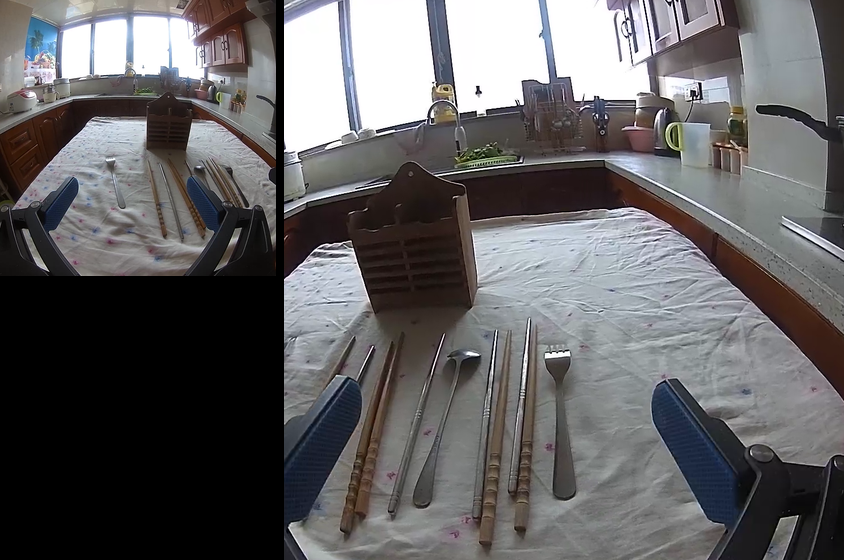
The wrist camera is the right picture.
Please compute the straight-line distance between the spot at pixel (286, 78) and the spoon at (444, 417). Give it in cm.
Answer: 277.0 centimetres
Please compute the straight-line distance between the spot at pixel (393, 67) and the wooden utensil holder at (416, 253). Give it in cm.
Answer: 210.7 centimetres
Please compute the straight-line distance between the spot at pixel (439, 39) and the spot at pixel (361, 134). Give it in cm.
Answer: 79.0 centimetres
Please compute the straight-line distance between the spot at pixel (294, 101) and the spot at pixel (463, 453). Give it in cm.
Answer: 271.8 centimetres
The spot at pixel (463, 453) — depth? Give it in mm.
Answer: 224 millimetres
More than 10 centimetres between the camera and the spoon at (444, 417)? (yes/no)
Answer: yes
